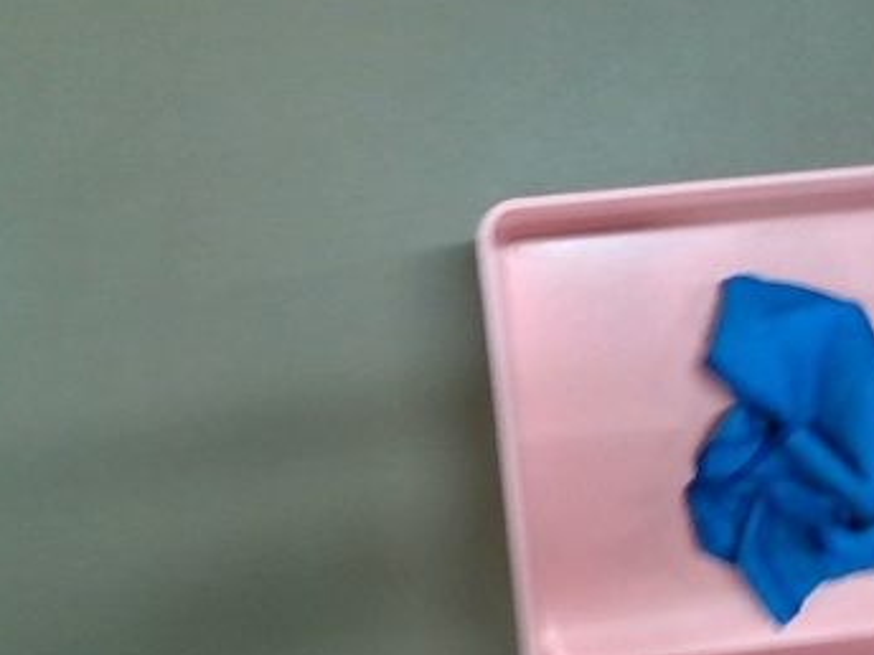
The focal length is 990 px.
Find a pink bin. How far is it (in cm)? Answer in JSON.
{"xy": [514, 493], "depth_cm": 39.8}
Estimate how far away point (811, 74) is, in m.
0.46
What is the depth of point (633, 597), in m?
0.49
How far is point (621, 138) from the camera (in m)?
0.46
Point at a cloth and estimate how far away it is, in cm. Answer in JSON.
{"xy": [801, 450], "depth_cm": 43.9}
